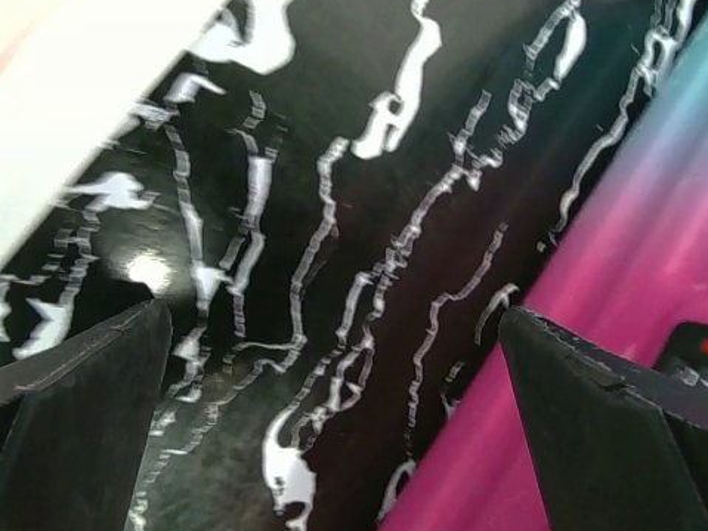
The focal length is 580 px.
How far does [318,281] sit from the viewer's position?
0.180 metres

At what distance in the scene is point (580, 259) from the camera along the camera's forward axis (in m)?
0.200

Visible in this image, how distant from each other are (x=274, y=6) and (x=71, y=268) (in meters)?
0.089

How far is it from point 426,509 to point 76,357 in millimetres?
116

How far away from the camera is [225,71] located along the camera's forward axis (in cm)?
15.5

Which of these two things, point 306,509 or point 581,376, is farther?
point 306,509

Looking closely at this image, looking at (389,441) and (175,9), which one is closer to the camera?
(175,9)

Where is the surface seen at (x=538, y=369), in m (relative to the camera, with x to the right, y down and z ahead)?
(0.041, 0.023, 0.128)

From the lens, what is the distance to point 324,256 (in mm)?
179

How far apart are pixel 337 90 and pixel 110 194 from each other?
73mm

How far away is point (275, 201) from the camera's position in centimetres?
16.8

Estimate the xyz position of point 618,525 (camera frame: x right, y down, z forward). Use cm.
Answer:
(4.2, 4.1, 9.2)

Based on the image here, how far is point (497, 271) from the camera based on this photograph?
218 millimetres

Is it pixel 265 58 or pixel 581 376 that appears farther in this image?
pixel 265 58

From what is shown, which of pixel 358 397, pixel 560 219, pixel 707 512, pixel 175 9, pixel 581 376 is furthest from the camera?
pixel 560 219

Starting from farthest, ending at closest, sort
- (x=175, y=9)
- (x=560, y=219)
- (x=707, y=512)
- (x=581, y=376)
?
(x=560, y=219), (x=175, y=9), (x=581, y=376), (x=707, y=512)

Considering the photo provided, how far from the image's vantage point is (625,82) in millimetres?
240

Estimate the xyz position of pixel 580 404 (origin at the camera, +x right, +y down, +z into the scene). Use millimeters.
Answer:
(42, 25, 107)

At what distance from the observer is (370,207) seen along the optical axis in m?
0.185

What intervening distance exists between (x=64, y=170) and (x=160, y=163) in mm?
23

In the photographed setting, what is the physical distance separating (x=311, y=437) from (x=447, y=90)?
123mm

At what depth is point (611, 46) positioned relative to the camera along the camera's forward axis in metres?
0.232

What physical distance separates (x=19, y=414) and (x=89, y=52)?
9.1cm
